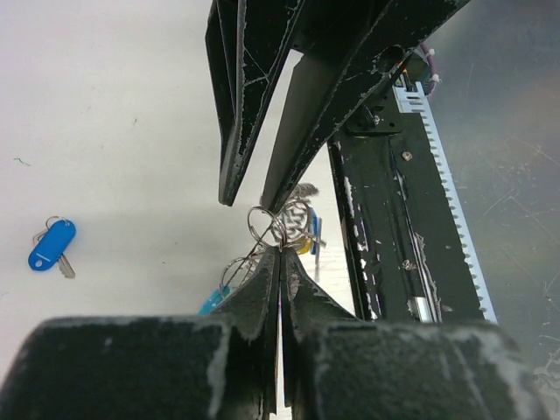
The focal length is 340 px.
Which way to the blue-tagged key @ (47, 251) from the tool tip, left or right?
left
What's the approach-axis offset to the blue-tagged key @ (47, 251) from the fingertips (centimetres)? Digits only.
7.8
